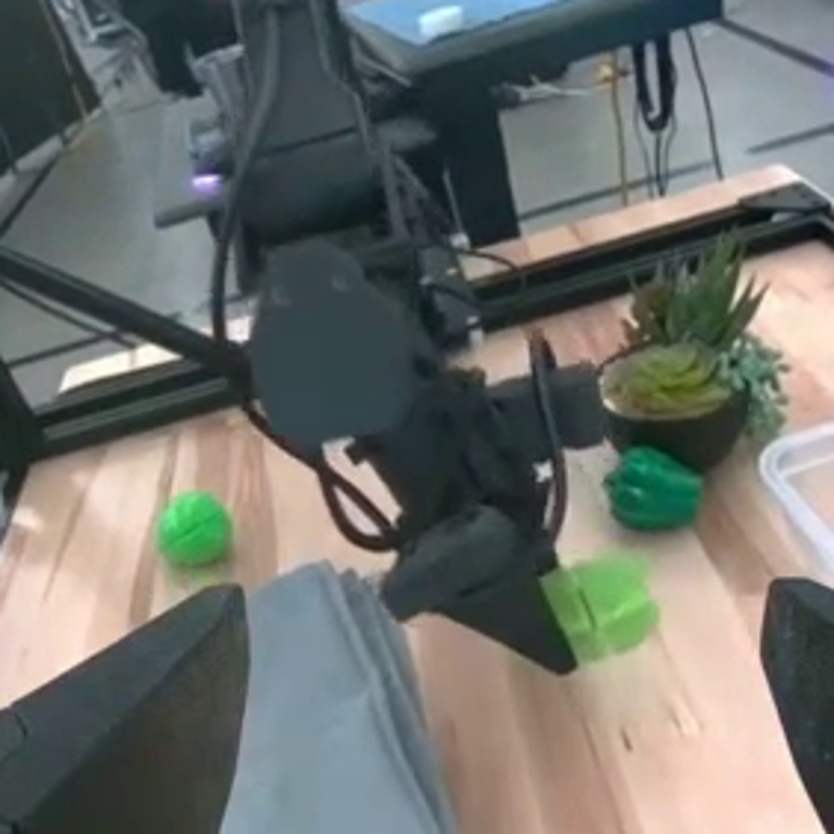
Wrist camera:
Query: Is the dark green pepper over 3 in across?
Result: no
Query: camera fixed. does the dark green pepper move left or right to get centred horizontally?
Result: left
